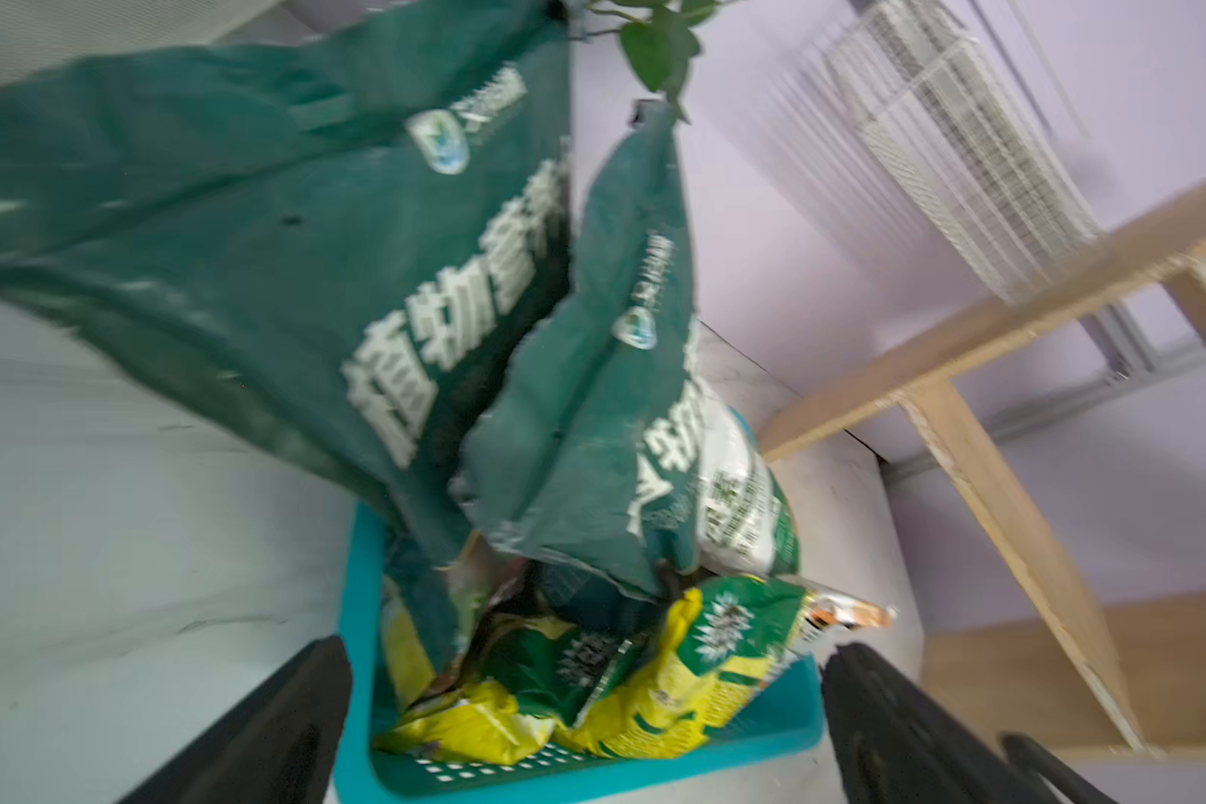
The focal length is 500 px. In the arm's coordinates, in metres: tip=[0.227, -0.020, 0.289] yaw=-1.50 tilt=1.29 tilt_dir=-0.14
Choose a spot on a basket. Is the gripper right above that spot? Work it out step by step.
Basket: pixel (401, 795)
Where the gripper would land: (361, 776)
Offset right in the picture ≈ 0.018 m
Offset up in the picture ≈ -0.004 m
Picture right, in the arm's axes = (cos(yaw), sin(yaw)) = (cos(-1.50), sin(-1.50)) = (0.071, -0.997)
Picture up, in the arm's axes = (-sin(yaw), cos(yaw)) = (0.997, 0.071)
Move = offset right · picture right + offset up · picture up = 0.018 · (0.071, -0.997) + (-0.004) · (0.997, 0.071) = (-0.003, -0.018) m
Target = tip + move = (0.227, -0.020) + (-0.003, -0.018) = (0.224, -0.038) m
Length of the move = √((-0.003)² + (-0.018)²) = 0.018 m
Lined up (within 0.02 m)? 0.018 < 0.02, so yes
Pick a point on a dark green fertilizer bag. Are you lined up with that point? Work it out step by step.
Dark green fertilizer bag: pixel (574, 484)
Where the gripper would land: (361, 776)
Offset right in the picture ≈ 0.012 m
Offset up in the picture ≈ 0.059 m
Picture right, in the arm's axes = (cos(yaw), sin(yaw)) = (cos(-1.50), sin(-1.50)) = (0.071, -0.997)
Picture up, in the arm's axes = (-sin(yaw), cos(yaw)) = (0.997, 0.071)
Move = offset right · picture right + offset up · picture up = 0.012 · (0.071, -0.997) + 0.059 · (0.997, 0.071) = (0.060, -0.008) m
Target = tip + move = (0.227, -0.020) + (0.060, -0.008) = (0.287, -0.028) m
Length of the move = √(0.060² + (-0.008)²) = 0.061 m
Lined up (within 0.02 m)? 0.061 ≥ 0.02, so no
